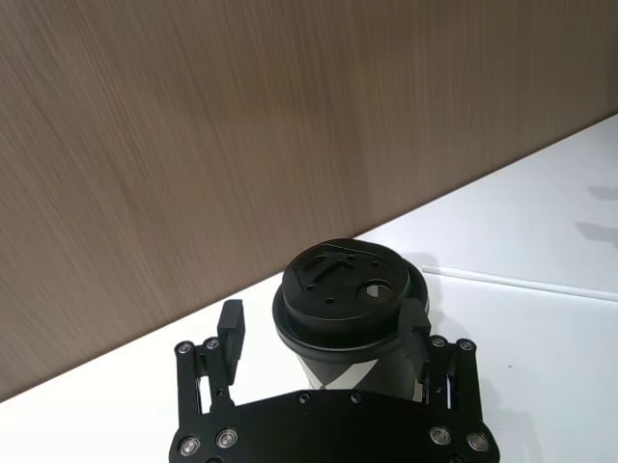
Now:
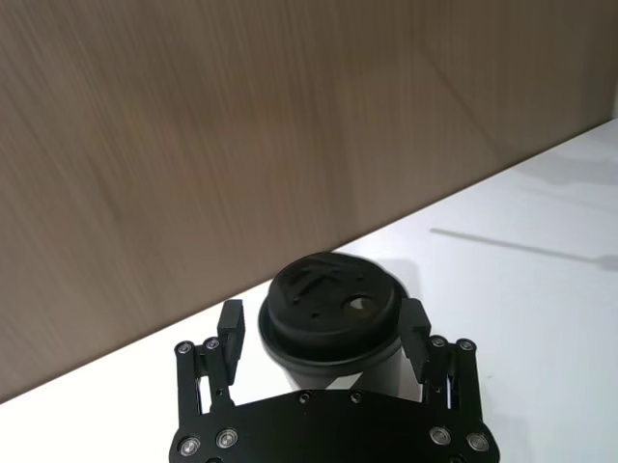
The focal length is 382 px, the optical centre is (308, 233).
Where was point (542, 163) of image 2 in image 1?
[564, 149]
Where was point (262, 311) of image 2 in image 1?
[276, 297]
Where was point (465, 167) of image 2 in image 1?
[483, 154]
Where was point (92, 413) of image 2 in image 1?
[112, 400]
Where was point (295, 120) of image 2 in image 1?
[309, 108]
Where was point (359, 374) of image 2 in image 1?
[375, 361]
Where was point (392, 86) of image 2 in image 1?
[407, 72]
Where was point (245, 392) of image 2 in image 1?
[261, 380]
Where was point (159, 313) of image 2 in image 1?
[176, 303]
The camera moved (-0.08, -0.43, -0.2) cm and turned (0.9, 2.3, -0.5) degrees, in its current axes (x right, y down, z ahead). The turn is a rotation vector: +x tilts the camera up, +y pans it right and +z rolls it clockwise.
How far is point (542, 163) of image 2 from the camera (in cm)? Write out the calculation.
Same point in image 1: (564, 149)
Lens distortion: small
Corrected for the turn = (564, 149) rotated by (-0.9, -2.3, 0.5) degrees = (542, 159)
Parallax in y = 159 - 163 = -4 px, too small to triangulate
Depth ~ 54.9 cm
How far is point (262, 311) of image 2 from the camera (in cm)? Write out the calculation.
Same point in image 1: (276, 297)
Lens distortion: small
Corrected for the turn = (276, 297) rotated by (-0.9, -2.3, 0.5) degrees = (260, 303)
Parallax in y = 303 - 311 = -8 px, too small to triangulate
Depth ~ 21.7 cm
